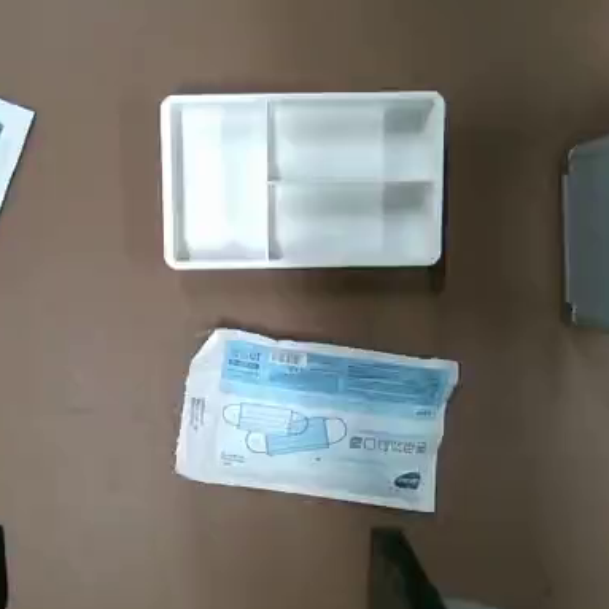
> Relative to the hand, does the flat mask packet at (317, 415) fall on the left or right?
For alignment with the flat mask packet at (317, 415), the direction of travel is right.
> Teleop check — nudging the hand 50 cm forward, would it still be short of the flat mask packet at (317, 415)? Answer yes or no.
no
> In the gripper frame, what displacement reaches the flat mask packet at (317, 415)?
The TCP reaches the flat mask packet at (317, 415) after a tool-frame translation of 8.6 cm right, 7.2 cm down and 40.0 cm forward.
